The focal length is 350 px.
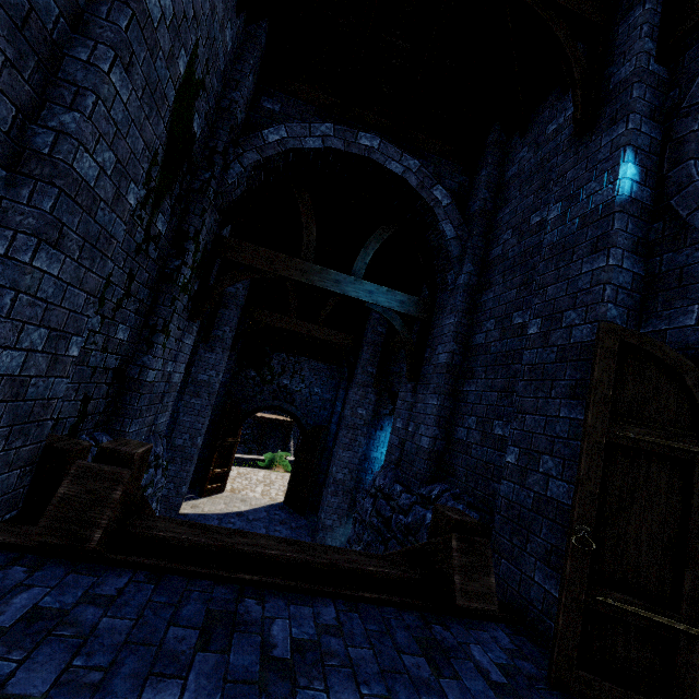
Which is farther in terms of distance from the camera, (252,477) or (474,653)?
(252,477)

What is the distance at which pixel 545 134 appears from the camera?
5.47 meters

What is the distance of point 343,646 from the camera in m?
2.31

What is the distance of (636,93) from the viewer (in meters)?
3.59

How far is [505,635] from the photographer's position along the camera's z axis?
2.94 metres

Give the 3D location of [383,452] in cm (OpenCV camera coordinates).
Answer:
(122, 366, 1239)

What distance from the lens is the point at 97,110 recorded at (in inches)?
99.3

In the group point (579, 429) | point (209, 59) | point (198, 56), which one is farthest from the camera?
point (209, 59)

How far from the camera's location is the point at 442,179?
688 centimetres

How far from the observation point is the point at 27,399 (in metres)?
2.65

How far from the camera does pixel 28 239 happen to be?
2.29 m

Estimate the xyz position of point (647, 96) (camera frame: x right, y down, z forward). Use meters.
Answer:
(3.06, -2.60, 3.60)

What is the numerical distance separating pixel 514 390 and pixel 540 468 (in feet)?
4.26

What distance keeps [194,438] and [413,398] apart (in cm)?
742

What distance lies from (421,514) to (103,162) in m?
5.38

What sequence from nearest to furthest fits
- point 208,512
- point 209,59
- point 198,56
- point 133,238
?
point 133,238, point 198,56, point 209,59, point 208,512

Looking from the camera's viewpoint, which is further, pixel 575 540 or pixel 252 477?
pixel 252 477

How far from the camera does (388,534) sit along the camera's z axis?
568 centimetres

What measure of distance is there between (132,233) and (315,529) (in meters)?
11.0

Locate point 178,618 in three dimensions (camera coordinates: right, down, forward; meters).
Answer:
(-1.07, 1.68, 2.18)

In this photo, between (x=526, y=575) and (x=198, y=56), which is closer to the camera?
(x=526, y=575)

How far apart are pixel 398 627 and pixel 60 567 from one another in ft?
8.00

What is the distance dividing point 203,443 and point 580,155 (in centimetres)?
1391
